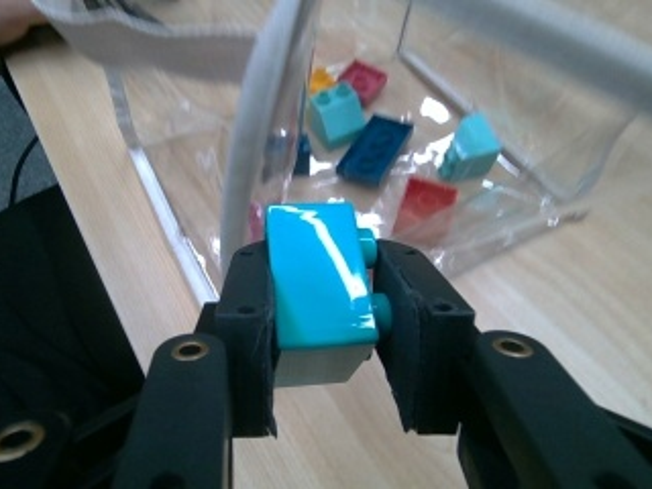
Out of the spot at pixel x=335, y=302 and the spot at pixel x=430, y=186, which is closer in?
The spot at pixel x=335, y=302

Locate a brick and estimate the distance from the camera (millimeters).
x=320, y=278, 95 mm

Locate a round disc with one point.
I can't see the round disc here.

